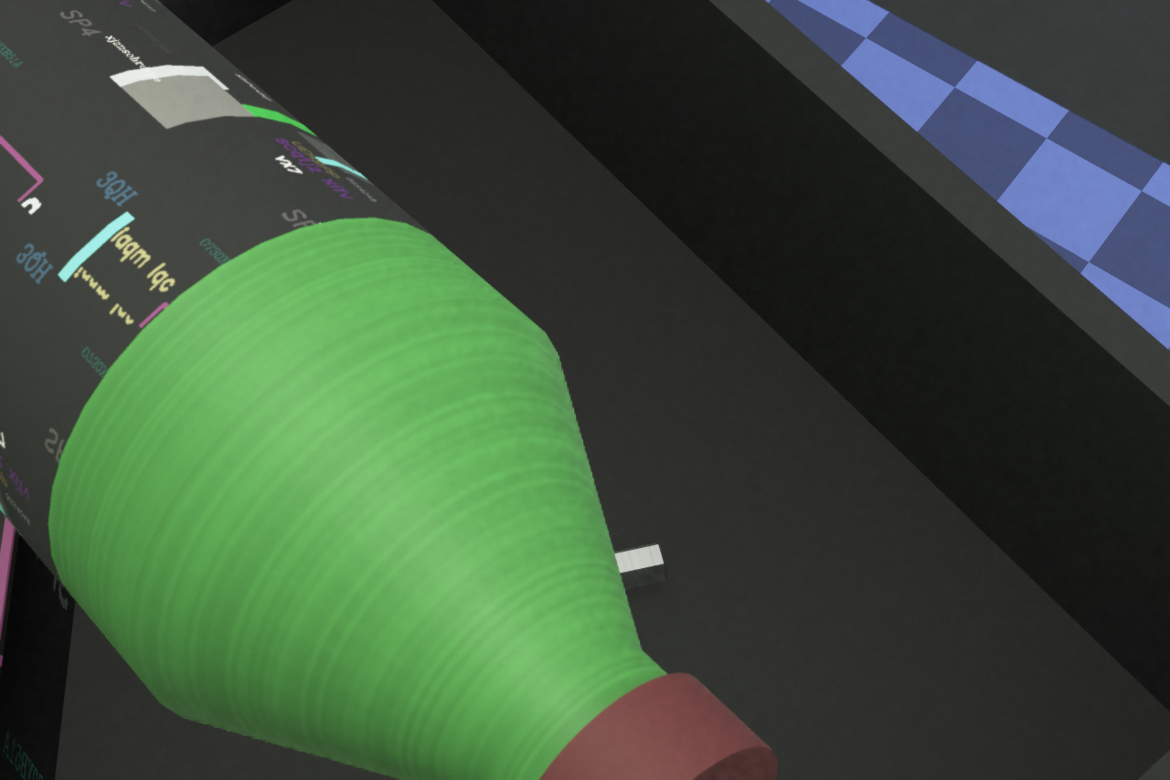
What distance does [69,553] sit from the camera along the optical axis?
0.750 feet

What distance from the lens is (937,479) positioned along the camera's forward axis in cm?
34.8

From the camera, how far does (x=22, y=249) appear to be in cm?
23.4

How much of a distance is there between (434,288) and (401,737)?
55 millimetres

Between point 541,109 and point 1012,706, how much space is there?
16.0cm

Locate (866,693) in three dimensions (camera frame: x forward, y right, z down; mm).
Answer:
(328, 50, 55)

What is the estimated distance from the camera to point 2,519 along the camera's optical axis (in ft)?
0.976

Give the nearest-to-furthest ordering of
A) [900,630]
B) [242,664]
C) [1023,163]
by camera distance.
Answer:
[242,664] < [900,630] < [1023,163]

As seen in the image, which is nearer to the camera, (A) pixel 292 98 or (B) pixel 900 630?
(B) pixel 900 630

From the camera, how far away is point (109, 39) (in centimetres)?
25.7

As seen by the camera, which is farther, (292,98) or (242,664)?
(292,98)

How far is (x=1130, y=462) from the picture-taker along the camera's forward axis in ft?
0.960

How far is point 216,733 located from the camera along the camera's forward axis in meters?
0.322

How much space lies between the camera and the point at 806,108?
12.21 inches

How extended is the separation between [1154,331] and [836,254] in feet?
0.273

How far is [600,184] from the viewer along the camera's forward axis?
15.14 inches

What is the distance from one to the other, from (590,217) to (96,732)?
14.2 cm

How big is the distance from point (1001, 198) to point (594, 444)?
10.7 centimetres

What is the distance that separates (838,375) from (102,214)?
6.58 inches

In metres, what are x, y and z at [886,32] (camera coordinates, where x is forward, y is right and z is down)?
(0.412, 0.068, -0.081)

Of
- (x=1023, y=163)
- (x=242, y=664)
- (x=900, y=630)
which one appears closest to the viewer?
(x=242, y=664)

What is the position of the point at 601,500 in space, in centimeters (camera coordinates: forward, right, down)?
(34.7, 0.3, 2.1)

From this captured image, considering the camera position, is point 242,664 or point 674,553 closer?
point 242,664
